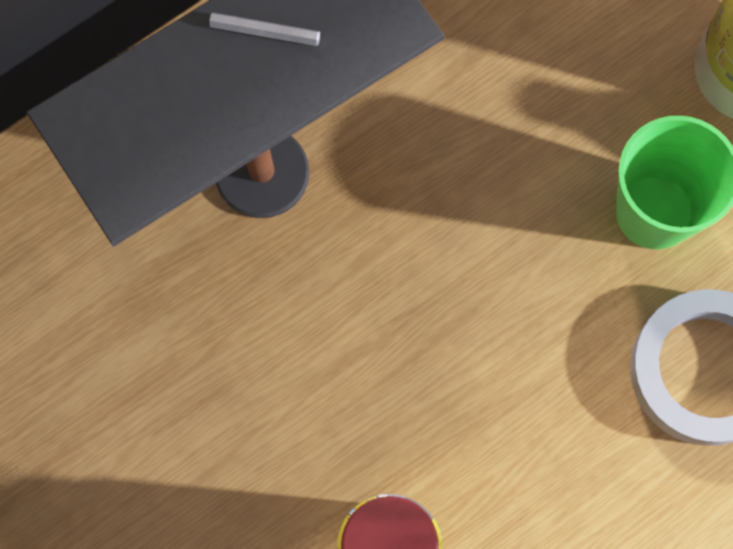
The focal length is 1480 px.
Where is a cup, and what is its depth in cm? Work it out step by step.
Pixel: (673, 181)
Edge pixels: (674, 116), (674, 244)
Size in pixels = 244 − 116 = 128 px
Physical size ≈ 9.0 cm
Depth = focal length × physical size ÷ size in pixels = 1480 × 9.0 ÷ 128 = 104.1 cm
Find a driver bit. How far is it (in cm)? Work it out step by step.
Pixel: (264, 28)
Edge pixels: (209, 19), (319, 38)
Size in pixels = √((319 − 209)² + (38 − 19)²) = 112 px
Physical size ≈ 6.8 cm
Depth = focal length × physical size ÷ size in pixels = 1480 × 6.8 ÷ 112 = 89.9 cm
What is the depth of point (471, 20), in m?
1.13
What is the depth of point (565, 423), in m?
1.06
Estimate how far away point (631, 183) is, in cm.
108.8
